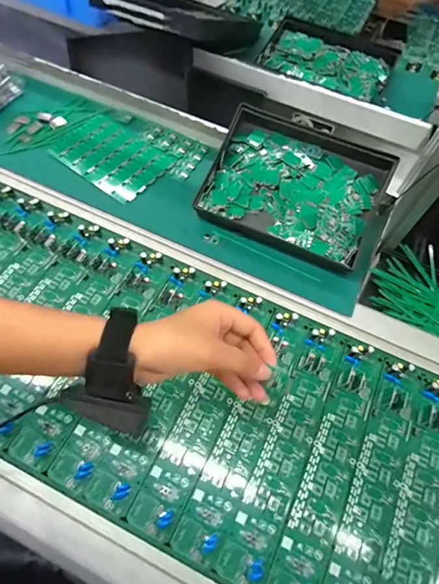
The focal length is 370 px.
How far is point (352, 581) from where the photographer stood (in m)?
0.351

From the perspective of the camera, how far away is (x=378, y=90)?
0.652m

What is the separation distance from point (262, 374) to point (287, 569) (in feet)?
0.661

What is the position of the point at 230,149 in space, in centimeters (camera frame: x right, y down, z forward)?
(1.5, -20.3, 53.1)

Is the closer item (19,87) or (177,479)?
(177,479)

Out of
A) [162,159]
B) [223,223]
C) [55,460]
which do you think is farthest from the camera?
[162,159]

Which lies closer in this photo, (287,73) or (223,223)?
(223,223)

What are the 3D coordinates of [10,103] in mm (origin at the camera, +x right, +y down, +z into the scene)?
(-346, -313, 620)

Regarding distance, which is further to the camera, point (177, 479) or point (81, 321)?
point (177, 479)

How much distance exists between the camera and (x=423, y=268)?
626mm

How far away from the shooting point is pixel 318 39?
714 millimetres

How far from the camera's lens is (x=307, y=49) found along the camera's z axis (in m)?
0.706

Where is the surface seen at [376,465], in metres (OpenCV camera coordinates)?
(0.168, 0.186, 0.400)

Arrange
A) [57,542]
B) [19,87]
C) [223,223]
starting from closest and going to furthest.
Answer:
[57,542]
[223,223]
[19,87]

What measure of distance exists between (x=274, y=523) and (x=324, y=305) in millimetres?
257

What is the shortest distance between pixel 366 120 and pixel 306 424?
50.4cm

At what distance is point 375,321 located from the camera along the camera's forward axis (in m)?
0.469

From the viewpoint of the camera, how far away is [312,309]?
1.590 ft

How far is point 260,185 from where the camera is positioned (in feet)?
1.706

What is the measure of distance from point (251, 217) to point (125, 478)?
0.353 metres

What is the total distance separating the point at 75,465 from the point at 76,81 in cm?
58.7

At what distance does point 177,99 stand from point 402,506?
0.652 meters

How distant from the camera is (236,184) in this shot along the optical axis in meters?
0.520
